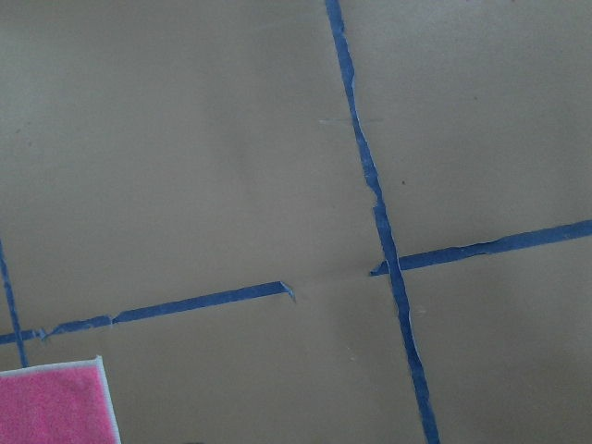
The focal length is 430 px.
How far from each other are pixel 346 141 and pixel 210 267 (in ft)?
0.516

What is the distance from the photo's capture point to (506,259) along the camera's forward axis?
0.294 meters

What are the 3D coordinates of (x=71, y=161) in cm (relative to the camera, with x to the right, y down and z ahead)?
(-21.9, -5.7, 41.4)

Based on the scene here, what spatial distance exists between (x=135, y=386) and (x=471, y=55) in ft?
1.306

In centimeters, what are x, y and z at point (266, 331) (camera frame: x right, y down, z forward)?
(-2.5, 9.2, 35.5)

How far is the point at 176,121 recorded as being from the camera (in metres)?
0.373

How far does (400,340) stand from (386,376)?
0.031 m

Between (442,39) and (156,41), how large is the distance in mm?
240

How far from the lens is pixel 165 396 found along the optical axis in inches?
15.44

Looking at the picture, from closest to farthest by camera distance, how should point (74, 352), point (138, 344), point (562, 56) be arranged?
point (562, 56) < point (138, 344) < point (74, 352)

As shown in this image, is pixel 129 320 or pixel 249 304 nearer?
pixel 249 304

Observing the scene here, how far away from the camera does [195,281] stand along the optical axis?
376mm

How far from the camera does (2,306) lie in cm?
45.5

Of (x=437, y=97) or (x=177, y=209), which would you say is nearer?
(x=437, y=97)

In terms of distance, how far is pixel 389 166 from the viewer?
316mm

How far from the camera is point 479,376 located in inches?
11.92

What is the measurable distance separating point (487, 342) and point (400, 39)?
22.5 centimetres

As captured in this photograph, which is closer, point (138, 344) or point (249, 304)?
point (249, 304)

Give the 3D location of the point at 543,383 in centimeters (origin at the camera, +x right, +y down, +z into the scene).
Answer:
(16.7, 11.1, 29.0)

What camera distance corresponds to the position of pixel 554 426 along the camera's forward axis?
28.9 centimetres

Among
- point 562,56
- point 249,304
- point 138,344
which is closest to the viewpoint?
point 562,56

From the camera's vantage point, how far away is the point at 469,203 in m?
0.299

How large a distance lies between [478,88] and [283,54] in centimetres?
14.8
